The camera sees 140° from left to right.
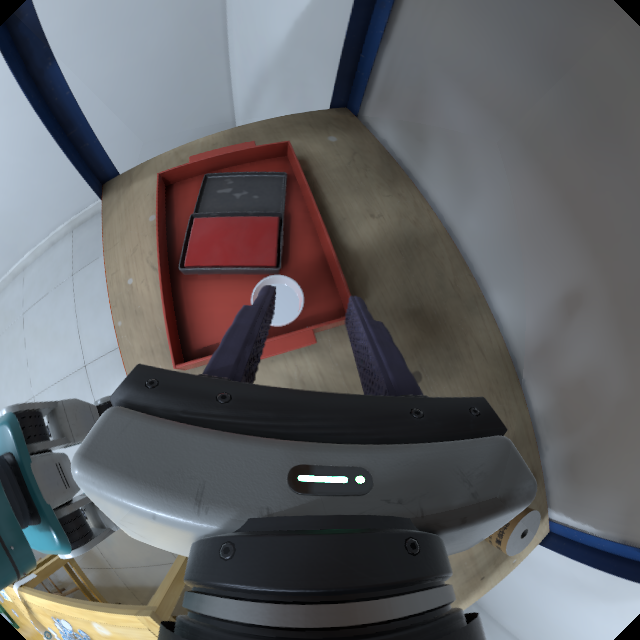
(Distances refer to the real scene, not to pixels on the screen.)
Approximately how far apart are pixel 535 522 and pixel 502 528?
0.058m

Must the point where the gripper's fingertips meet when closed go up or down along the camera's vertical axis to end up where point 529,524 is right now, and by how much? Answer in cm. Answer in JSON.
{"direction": "down", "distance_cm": 28.4}

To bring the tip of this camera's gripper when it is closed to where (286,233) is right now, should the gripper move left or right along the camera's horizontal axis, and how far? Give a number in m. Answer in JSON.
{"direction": "left", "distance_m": 0.031}

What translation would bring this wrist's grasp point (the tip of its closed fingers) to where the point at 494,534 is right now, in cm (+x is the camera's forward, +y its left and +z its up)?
(0.1, -24.0, -29.9)

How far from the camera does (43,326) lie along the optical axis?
100.1 centimetres

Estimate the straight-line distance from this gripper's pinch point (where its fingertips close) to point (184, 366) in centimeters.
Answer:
12.9

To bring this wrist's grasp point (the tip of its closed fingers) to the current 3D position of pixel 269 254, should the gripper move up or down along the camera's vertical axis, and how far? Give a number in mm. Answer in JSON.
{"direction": "up", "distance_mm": 55}

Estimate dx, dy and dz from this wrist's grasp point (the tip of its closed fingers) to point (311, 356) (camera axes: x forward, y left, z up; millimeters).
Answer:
(52, 2, -49)

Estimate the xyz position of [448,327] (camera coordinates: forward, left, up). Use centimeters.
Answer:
(28.8, -15.4, -0.9)

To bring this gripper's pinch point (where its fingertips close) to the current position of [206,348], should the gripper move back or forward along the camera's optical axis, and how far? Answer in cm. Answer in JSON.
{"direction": "forward", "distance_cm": 3.6}

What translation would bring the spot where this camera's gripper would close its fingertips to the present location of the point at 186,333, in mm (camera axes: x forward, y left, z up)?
(36, 130, -26)

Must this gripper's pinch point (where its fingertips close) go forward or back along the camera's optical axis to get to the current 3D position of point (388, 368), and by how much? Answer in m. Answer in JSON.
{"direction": "back", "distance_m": 0.092}

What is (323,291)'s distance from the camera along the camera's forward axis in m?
0.274

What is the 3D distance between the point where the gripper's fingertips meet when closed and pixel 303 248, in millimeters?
101

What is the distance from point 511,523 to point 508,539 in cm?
2.3

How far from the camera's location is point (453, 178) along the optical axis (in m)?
0.276

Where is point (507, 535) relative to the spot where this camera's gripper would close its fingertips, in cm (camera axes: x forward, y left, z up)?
(-1.9, -24.5, -28.5)

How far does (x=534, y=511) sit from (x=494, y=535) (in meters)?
0.063

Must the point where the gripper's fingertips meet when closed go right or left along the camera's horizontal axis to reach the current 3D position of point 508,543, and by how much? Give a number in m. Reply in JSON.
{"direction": "right", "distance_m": 0.246}

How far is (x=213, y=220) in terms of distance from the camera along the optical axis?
0.858ft
